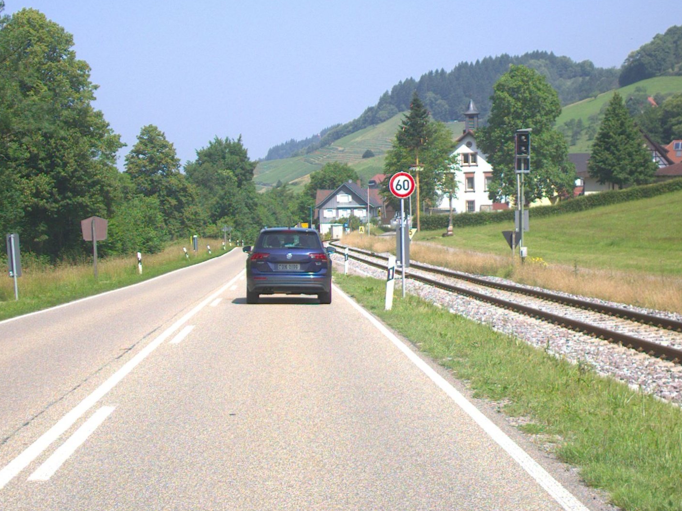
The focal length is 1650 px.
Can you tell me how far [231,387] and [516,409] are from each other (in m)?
3.21

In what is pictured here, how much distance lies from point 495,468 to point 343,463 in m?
1.02

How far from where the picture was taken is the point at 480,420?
13.8 metres

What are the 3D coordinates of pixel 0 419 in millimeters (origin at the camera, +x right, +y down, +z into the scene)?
(-2868, 1368, 13823)

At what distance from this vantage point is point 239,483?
1016cm

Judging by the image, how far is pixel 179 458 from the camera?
11.3 m

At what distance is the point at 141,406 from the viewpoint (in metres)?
14.7

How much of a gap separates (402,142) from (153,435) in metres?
26.0

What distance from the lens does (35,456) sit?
11.4 metres

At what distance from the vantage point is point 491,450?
1185 cm

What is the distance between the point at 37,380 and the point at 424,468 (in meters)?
7.63

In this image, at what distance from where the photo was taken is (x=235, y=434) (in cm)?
1272

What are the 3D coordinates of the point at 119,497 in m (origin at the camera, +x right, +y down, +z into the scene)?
(-1.30, 1.42, 9.69)

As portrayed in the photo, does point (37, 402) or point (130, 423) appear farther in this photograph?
point (37, 402)

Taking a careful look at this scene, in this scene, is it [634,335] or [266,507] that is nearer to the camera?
[266,507]

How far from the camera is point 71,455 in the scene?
11441mm

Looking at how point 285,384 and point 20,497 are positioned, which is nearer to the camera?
point 20,497

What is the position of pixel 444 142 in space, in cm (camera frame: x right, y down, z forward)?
(238, -257, 3793)

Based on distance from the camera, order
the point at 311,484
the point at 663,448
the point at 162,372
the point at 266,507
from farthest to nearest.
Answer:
the point at 162,372 > the point at 663,448 > the point at 311,484 > the point at 266,507

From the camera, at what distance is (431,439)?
1259cm

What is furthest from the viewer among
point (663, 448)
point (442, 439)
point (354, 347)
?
point (354, 347)

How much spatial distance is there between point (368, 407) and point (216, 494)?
511 centimetres

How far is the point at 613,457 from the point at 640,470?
19.9 inches
